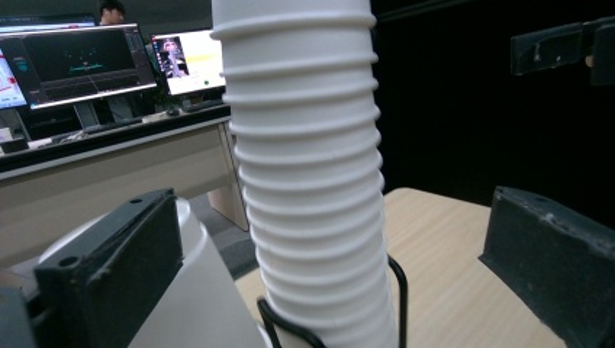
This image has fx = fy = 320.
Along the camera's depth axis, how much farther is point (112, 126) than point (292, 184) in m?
around 1.37 m
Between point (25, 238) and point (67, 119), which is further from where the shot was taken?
point (67, 119)
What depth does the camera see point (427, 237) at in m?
around 0.46 m
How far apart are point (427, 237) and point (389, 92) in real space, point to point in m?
around 0.84 m
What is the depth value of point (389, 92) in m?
around 1.18 m
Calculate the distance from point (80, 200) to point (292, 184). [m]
around 1.51 m
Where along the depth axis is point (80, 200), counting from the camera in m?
around 1.32 m
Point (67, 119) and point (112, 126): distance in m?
around 2.42 m
